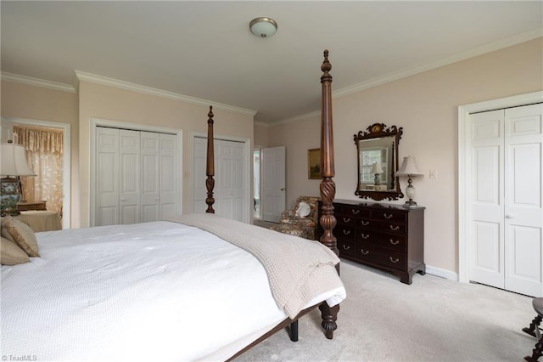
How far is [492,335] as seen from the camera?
190 centimetres

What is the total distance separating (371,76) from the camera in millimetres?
3492

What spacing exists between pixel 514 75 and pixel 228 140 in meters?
4.17

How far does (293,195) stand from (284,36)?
374 cm

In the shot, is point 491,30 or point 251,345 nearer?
point 251,345

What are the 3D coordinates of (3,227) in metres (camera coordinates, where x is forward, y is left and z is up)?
(1.38, 1.50, -0.26)

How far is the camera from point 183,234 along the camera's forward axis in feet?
6.75

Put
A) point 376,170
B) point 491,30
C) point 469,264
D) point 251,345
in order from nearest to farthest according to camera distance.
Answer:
point 251,345, point 491,30, point 469,264, point 376,170

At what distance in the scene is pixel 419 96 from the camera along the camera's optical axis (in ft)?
10.5

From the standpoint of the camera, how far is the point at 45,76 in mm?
3480

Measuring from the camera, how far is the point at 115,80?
11.7 ft

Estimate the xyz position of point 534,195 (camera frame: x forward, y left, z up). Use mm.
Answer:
(2471, -2651, -141)

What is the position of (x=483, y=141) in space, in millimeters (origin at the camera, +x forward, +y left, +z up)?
(2775, -2393, 446)

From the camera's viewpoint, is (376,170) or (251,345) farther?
(376,170)

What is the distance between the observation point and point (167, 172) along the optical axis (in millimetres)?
4203

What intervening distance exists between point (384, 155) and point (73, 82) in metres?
4.69

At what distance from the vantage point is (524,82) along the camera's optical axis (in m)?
2.48

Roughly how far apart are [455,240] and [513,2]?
237cm

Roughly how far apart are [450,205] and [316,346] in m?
2.38

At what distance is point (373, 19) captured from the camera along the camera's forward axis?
2230mm

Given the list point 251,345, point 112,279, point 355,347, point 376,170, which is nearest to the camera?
point 112,279

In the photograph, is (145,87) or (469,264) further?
(145,87)

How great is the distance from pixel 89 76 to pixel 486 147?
507 cm
